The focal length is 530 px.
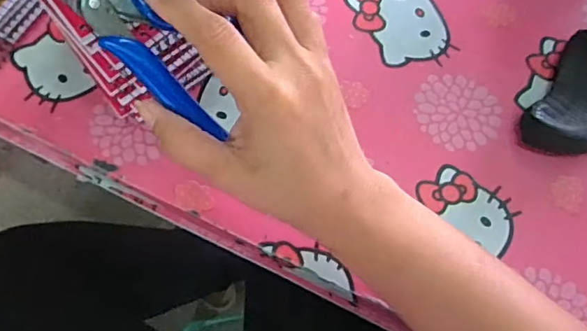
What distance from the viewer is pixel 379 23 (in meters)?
0.427

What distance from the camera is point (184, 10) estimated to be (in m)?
0.225

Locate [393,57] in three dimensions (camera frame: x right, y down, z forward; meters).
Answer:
(0.082, -0.089, 0.420)

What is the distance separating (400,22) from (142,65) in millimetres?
253

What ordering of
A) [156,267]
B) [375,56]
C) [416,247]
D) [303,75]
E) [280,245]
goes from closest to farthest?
[303,75]
[416,247]
[280,245]
[375,56]
[156,267]

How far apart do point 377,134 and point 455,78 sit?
0.082m

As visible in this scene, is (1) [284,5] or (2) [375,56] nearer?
(1) [284,5]

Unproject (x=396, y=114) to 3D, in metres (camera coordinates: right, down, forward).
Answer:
(0.081, -0.041, 0.408)

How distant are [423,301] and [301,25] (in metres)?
0.148

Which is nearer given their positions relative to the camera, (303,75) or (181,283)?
(303,75)

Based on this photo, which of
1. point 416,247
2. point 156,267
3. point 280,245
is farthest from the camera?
point 156,267

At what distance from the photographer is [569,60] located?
411mm

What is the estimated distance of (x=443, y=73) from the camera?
416mm

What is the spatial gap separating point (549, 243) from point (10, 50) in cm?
43.1

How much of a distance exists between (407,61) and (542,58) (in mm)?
114

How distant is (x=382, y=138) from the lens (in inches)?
15.83

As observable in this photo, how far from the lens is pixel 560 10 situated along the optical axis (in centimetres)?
43.5

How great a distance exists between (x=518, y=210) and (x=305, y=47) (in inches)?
9.13

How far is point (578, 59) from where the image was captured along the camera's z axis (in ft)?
1.329

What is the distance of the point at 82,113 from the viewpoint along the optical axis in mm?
405

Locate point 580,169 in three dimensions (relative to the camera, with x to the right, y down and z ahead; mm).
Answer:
(216, 2, 391)

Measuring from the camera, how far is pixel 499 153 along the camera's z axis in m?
0.395

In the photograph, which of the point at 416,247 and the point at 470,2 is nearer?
the point at 416,247
